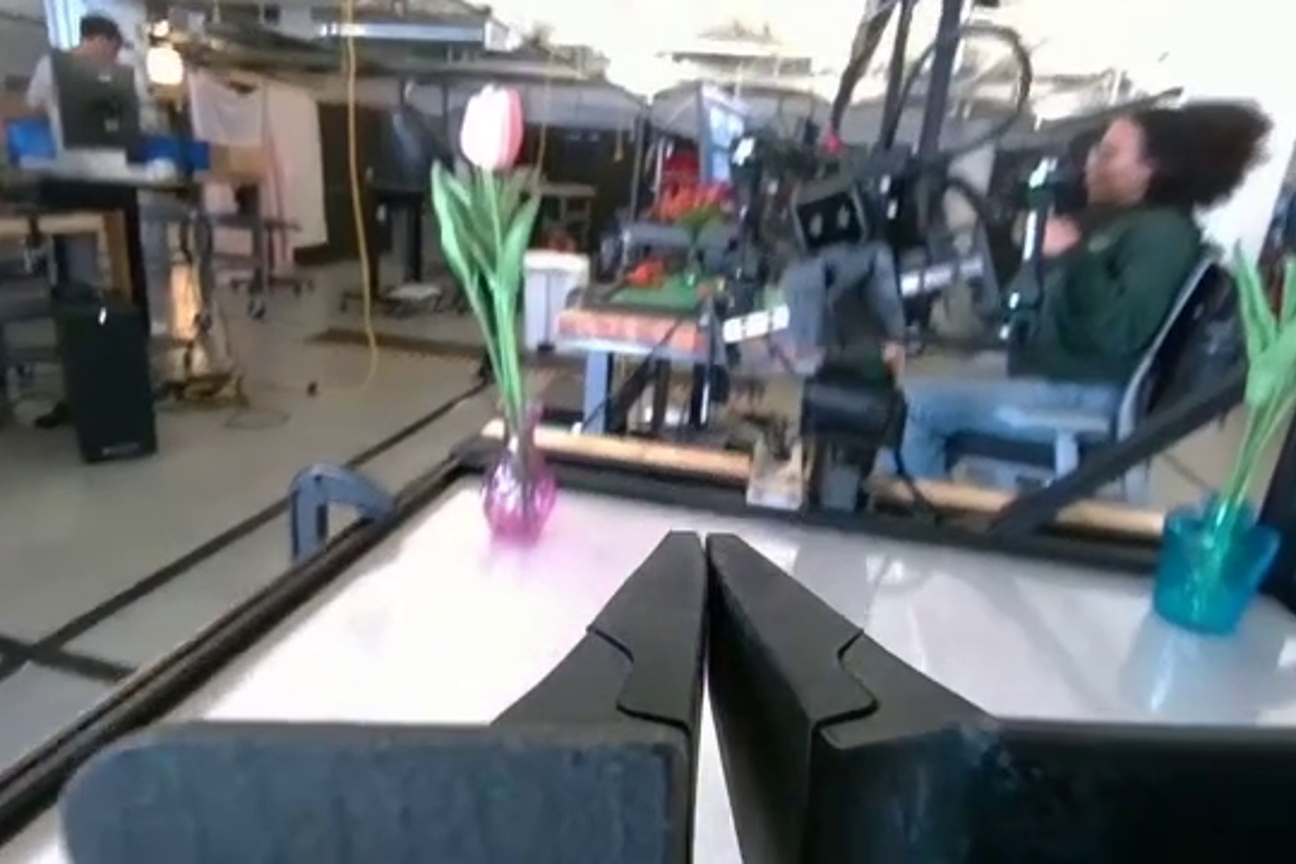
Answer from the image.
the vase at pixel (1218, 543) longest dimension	0.098 meters
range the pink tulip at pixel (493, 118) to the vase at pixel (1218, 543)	0.586 meters
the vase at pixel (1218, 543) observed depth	0.558 meters
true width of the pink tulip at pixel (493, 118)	0.039 meters
